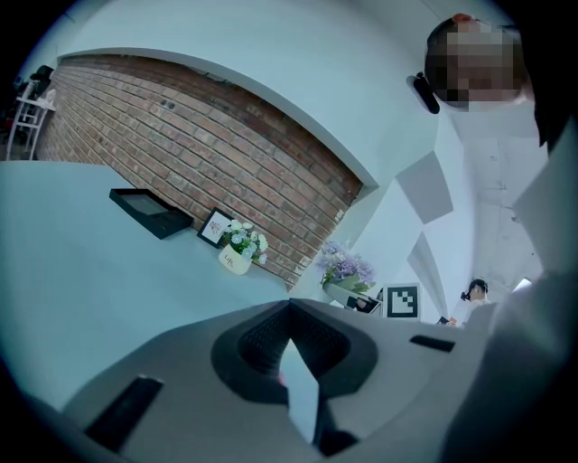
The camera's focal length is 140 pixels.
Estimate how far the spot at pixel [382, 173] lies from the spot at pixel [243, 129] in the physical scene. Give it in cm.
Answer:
~69.2 centimeters
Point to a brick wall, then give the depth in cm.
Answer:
[226, 153], 53.0 centimeters
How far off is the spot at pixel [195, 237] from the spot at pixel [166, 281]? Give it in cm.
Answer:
~30.1 centimeters
